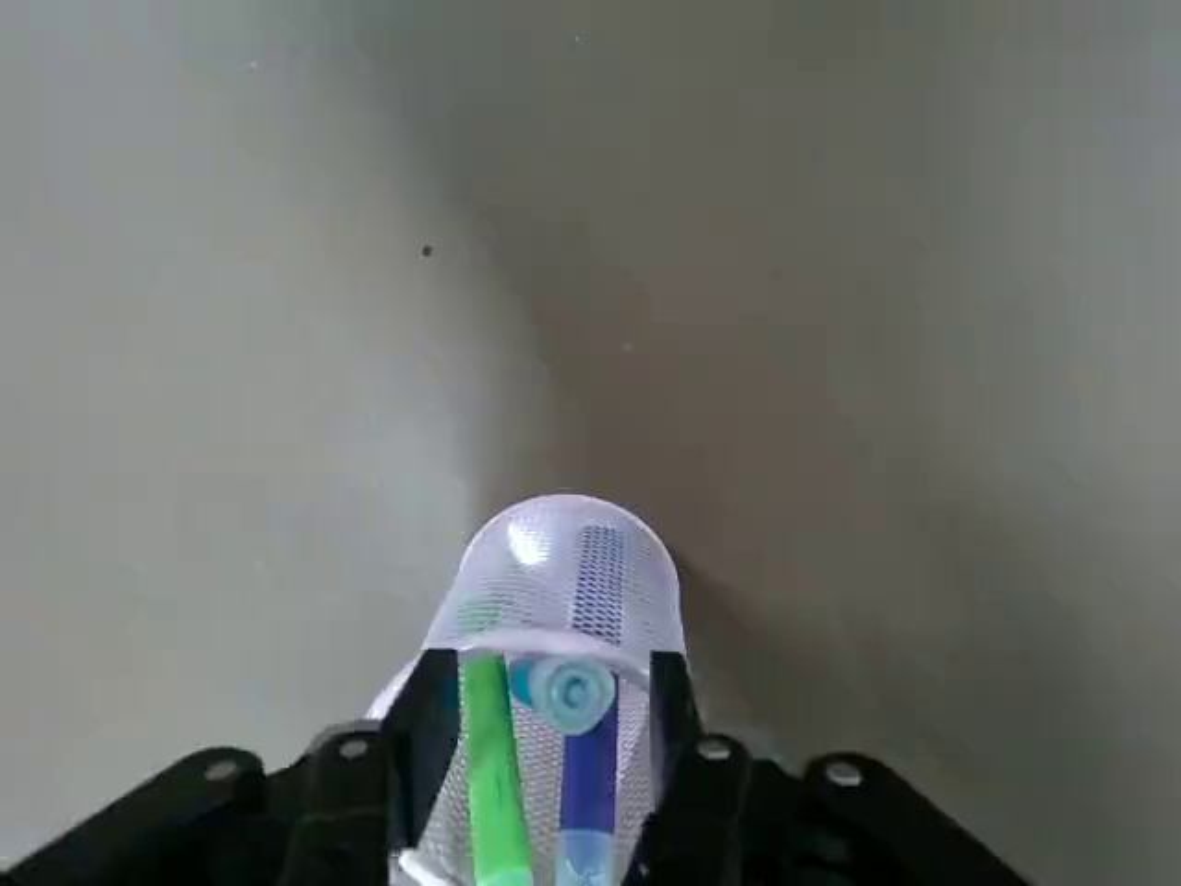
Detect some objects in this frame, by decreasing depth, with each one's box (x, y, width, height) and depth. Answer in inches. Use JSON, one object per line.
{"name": "blue marker", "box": [555, 526, 69, 360], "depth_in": 7.3}
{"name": "green marker", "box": [461, 655, 72, 231], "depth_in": 6.6}

